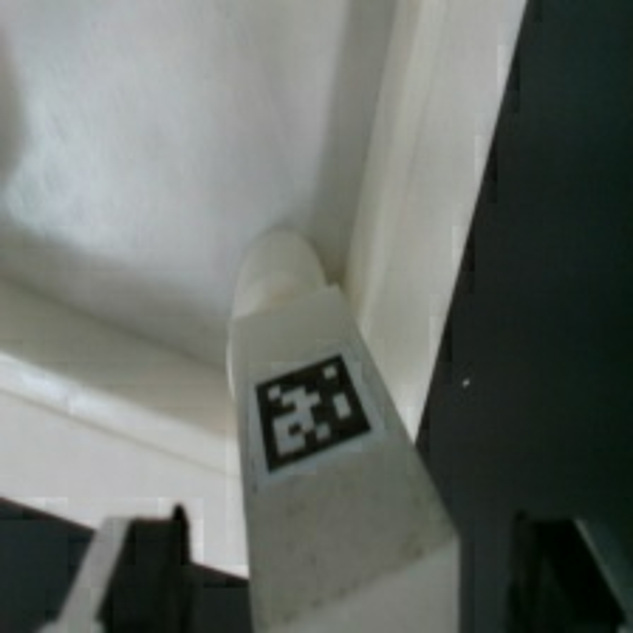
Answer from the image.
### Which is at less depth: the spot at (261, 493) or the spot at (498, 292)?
Comparing how far the spot at (261, 493) and the spot at (498, 292) are from the camera, the nearer is the spot at (261, 493).

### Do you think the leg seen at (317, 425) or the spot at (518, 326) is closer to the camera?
In the comparison between the leg seen at (317, 425) and the spot at (518, 326), the closer to the camera is the leg seen at (317, 425).

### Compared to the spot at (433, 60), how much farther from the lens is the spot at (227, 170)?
Compared with the spot at (433, 60), the spot at (227, 170) is farther from the lens by 2.7 centimetres.

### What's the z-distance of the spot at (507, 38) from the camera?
The spot at (507, 38) has a depth from the camera of 11.7 centimetres.

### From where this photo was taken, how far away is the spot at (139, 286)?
Along the camera's viewing axis, the spot at (139, 286) is 14.8 centimetres out.

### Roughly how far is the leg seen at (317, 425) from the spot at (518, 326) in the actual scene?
The distance separating the leg seen at (317, 425) and the spot at (518, 326) is roughly 11.3 centimetres.

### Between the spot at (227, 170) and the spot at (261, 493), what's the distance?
The spot at (227, 170) and the spot at (261, 493) are 8.2 centimetres apart.

